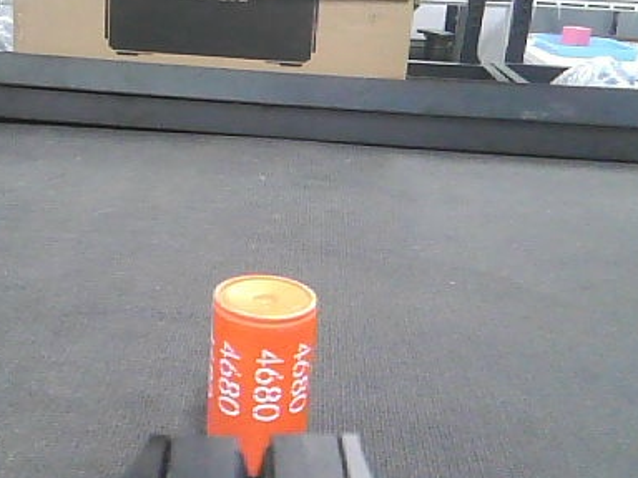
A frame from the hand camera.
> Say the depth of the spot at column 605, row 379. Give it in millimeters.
483 mm
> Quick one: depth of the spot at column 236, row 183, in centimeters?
78.3 cm
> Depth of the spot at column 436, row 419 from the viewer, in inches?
16.5 in
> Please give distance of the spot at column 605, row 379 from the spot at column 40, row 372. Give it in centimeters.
31.4 cm
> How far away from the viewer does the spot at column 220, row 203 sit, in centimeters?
72.6 cm
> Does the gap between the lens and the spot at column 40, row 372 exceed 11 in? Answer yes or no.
yes
